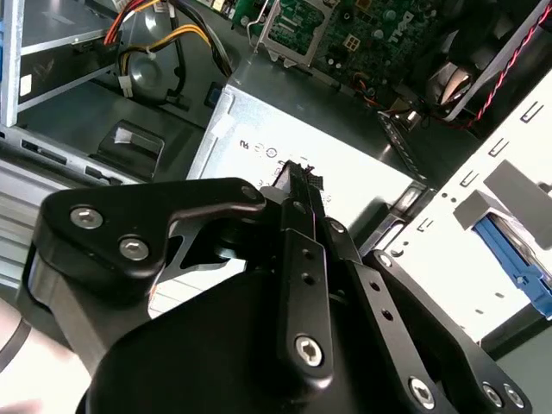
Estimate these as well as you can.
Input: Which sits in front relative to the camera, the disk @ (517, 260) or the spot at pixel (233, 342)? Reply in plain English.
Output: It looks like the spot at pixel (233, 342) is nearer.
Input: Which sits in front relative to the camera, the spot at pixel (515, 184) or the spot at pixel (35, 269)? Reply in plain English.
Output: It looks like the spot at pixel (35, 269) is nearer.
Input: Which sits in front relative to the camera, the spot at pixel (386, 278) or the spot at pixel (527, 347)? Reply in plain English.
Output: It looks like the spot at pixel (386, 278) is nearer.
Input: Which sits in front relative to the camera, the spot at pixel (173, 128) or the spot at pixel (71, 330)? Reply in plain English.
Output: It looks like the spot at pixel (71, 330) is nearer.
Input: How long would a straight line from the disk @ (517, 260) to the spot at pixel (173, 128) be? Give it in mm. Reply in plain English.
Output: Around 343 millimeters.
Input: How far apart, point to point, are the spot at pixel (233, 342) and the spot at pixel (35, 269)? Give it in mm. Reply in plain English.
Output: The distance is about 46 millimeters.
